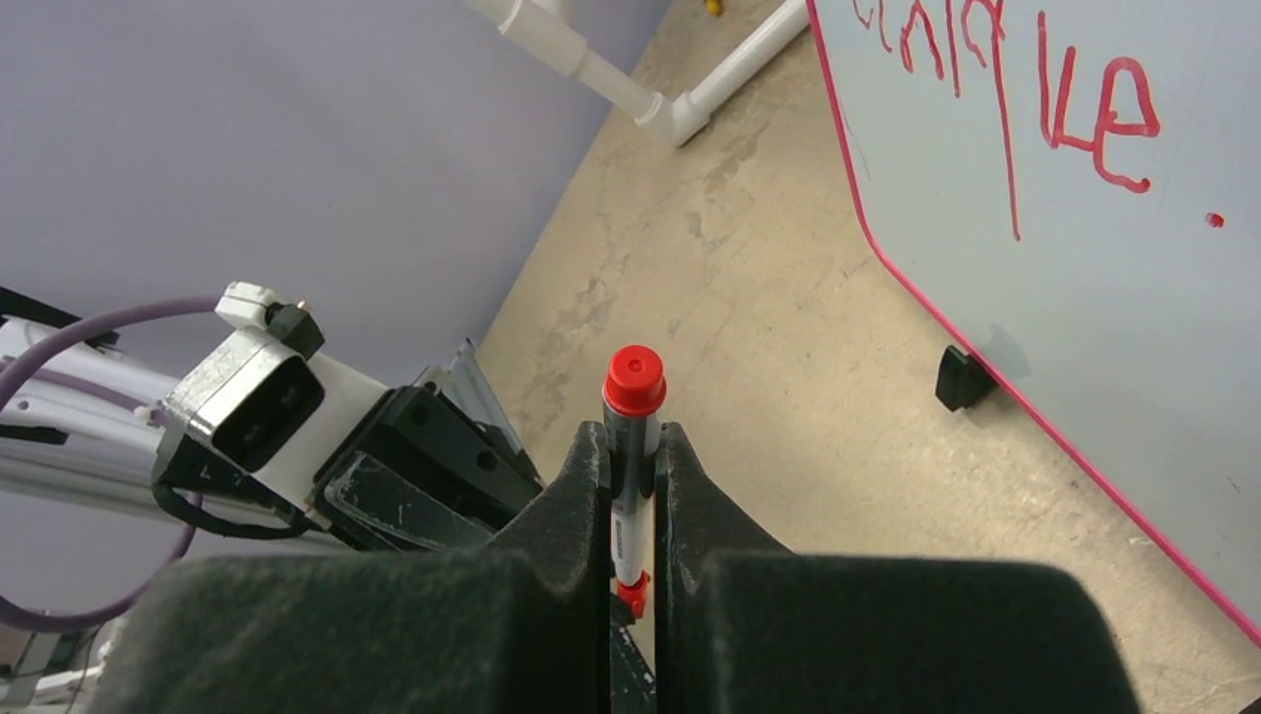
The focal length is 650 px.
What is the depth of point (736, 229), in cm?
49.1
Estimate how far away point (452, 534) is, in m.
0.25
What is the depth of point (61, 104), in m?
0.58
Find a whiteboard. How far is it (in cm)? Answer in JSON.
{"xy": [1049, 122], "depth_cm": 16.5}
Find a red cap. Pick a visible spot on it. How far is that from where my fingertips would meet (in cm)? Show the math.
Where the fingertips would meet: at (634, 480), depth: about 14.8 cm
Red cap: at (637, 371), depth: about 11.2 cm
Ahead = object depth - fingertip depth = 11.2 - 14.8 = -3.6 cm
Right of the fingertips: about 0.1 cm
Down from the fingertips: about -2.5 cm
Distance = sqrt(ahead^2 + right^2 + down^2) = sqrt((-3.6)^2 + 0.1^2 + (-2.5)^2) = 4.4 cm
